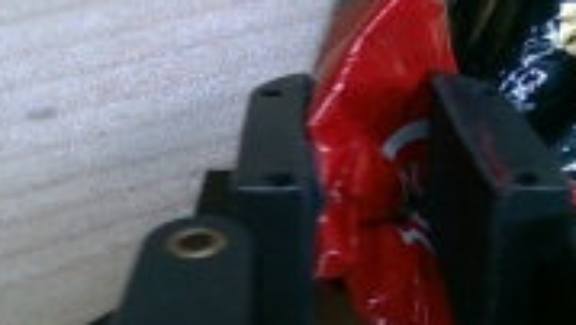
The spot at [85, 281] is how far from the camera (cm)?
It's 10.3 cm away.
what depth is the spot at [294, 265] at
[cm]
Estimated at 7.3 cm.
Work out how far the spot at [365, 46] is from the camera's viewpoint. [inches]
That's 3.5 in.
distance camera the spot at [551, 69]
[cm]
Somewhere near 10.4 cm.
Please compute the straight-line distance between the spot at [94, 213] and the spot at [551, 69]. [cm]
It comes to 7.2 cm.
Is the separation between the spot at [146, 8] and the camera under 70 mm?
No.
